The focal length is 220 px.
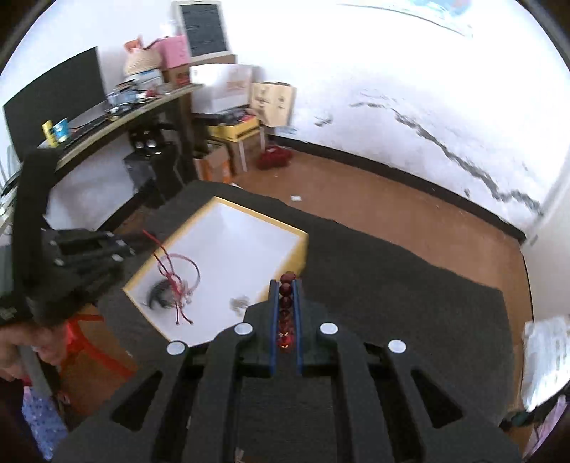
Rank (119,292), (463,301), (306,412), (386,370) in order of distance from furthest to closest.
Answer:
(119,292) > (463,301) > (306,412) > (386,370)

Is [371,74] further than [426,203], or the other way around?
[426,203]

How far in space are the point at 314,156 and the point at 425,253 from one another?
1.134 metres

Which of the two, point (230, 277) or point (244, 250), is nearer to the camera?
point (230, 277)

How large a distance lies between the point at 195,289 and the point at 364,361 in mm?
462

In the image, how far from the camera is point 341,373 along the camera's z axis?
0.187 feet

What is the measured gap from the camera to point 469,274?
94.9cm

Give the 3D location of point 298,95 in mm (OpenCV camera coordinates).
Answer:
(92, -1040, 1410)

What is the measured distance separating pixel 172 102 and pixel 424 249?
5.011 feet

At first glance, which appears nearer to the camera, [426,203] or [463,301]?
[463,301]

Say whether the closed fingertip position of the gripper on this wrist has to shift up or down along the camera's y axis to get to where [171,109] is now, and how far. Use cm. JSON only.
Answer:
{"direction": "up", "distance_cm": 61.2}

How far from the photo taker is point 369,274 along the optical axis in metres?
0.478

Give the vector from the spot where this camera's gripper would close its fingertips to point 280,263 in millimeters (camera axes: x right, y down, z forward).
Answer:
(-16, 31, 369)

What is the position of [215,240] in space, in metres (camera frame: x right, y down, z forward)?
(-0.184, 0.018, 0.546)

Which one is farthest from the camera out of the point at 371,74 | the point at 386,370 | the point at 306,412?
the point at 371,74

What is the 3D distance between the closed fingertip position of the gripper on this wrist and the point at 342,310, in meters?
0.338

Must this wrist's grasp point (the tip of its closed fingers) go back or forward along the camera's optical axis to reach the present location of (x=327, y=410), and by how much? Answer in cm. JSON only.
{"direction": "forward", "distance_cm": 15.8}

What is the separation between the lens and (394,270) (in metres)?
0.482

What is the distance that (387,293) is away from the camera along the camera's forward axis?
1.450 feet

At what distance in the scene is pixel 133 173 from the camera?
1.105 meters

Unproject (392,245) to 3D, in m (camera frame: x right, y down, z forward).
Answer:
(0.283, 0.033, 0.533)

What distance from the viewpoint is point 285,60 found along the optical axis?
4.034 feet

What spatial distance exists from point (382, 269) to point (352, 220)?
787 mm

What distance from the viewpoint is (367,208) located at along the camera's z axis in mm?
1303

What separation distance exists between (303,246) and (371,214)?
983mm

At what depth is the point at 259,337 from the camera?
0.259 ft

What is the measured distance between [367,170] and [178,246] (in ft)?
4.955
